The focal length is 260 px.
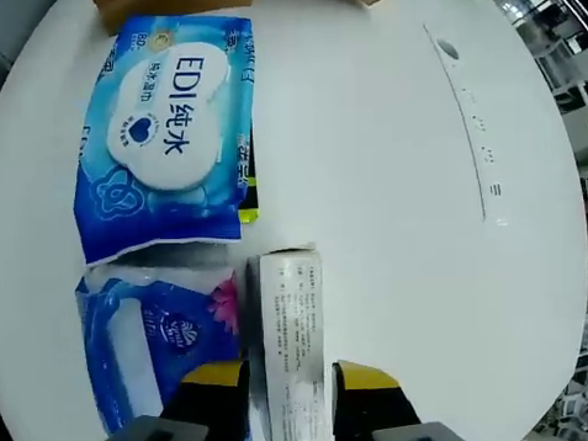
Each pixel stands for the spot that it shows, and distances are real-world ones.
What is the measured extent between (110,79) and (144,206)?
10.6cm

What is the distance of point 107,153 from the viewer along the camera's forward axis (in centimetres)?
12.2

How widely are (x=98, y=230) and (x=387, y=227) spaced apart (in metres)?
0.198

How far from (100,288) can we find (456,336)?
0.936 ft

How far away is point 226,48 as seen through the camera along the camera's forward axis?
0.150 m

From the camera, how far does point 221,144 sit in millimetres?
141

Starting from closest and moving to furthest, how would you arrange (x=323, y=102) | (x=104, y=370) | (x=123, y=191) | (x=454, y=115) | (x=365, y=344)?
(x=104, y=370)
(x=123, y=191)
(x=365, y=344)
(x=323, y=102)
(x=454, y=115)

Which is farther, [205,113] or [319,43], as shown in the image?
[319,43]

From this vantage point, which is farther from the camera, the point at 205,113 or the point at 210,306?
the point at 205,113

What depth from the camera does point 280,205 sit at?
177 millimetres

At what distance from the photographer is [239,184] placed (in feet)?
0.451

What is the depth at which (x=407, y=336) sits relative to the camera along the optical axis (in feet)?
0.606

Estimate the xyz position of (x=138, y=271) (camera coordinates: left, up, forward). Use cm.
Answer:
(7.5, -2.4, 10.8)

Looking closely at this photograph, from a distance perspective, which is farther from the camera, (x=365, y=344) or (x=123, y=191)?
(x=365, y=344)

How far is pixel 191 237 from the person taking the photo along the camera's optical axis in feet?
0.407

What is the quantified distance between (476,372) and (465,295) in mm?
103

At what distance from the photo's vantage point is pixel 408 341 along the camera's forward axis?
184mm

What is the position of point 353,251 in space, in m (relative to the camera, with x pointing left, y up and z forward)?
(-0.043, -0.022, 0.184)

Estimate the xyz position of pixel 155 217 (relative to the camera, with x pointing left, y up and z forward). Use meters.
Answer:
(0.073, 0.003, 0.125)

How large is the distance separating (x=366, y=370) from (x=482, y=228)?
0.731 ft

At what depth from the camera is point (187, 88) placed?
138mm

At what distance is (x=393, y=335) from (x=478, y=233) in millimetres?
143

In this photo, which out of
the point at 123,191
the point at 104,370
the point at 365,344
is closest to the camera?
the point at 104,370
